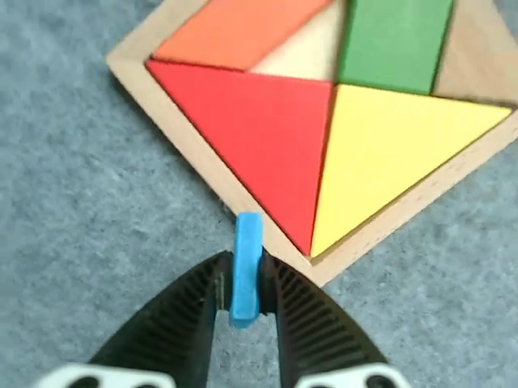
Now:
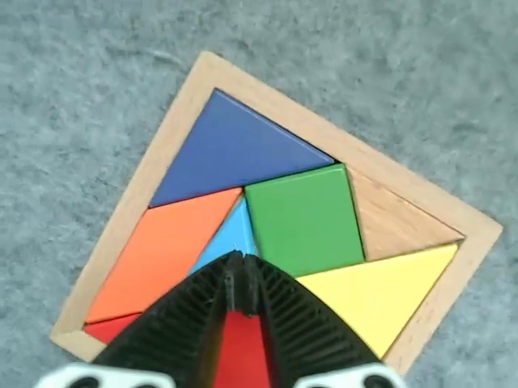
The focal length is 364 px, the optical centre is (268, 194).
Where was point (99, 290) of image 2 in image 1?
[176, 29]
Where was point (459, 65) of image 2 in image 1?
out of view
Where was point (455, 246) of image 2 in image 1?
[509, 110]
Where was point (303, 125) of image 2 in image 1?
out of view
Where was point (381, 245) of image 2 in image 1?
[450, 83]
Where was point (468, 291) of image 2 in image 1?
[493, 162]
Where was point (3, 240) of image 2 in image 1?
out of view
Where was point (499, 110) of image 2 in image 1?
out of view
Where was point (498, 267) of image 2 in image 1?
out of view
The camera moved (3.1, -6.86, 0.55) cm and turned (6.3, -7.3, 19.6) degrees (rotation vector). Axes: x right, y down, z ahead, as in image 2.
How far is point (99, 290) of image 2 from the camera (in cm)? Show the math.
In image 1: (176, 29)
Lens distortion: small
Without the rotation = (176, 29) rotated by (-6.3, 7.3, -19.6) degrees = (186, 108)
Parallax in y = 108 − 290 = -182 px
Pixels from centre = 108 − 194 = -86 px
Depth = (focal length × move down − pixels from centre × move ahead) ÷ parallax = (364 × (-6.86) − (-86) × 0.55) ÷ (-182) = (-2497.04 − (-47.3)) ÷ (-182) = -2449.74 ÷ (-182) = 13.5 cm
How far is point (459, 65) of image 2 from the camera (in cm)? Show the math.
In image 1: out of view, so can't triangulate
Depth ≈ 13.2 cm
